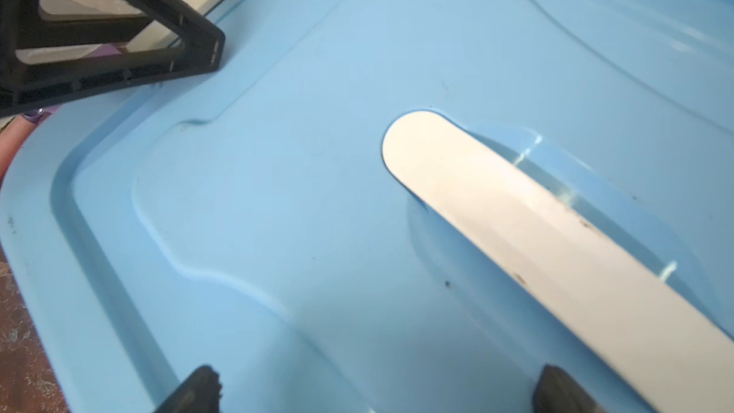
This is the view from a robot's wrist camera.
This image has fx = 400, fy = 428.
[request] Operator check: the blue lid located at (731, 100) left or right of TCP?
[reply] Right.
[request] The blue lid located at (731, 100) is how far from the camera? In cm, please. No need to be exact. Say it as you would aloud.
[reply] Twelve centimetres.
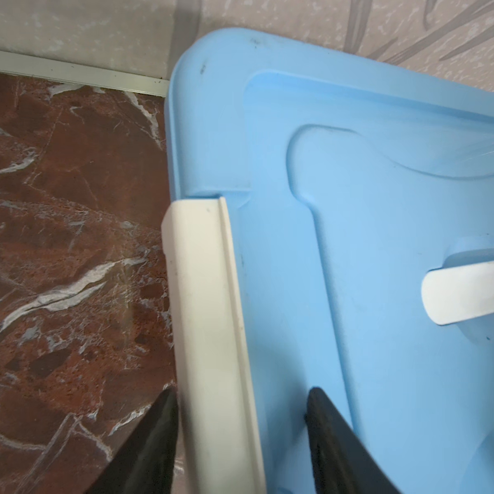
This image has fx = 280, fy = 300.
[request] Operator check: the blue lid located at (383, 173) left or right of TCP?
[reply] Right.
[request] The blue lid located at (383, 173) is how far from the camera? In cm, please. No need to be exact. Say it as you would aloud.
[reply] Fourteen centimetres.
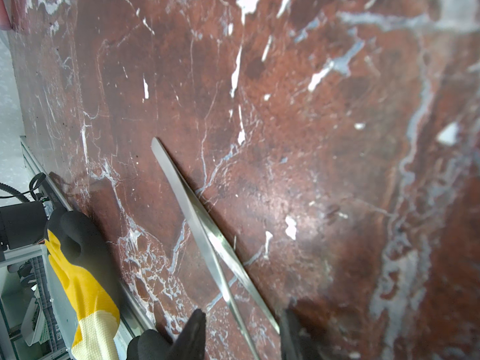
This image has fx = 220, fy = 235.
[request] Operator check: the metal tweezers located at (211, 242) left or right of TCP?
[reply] Left.
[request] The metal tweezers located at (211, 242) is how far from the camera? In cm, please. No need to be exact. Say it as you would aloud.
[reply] Twelve centimetres.
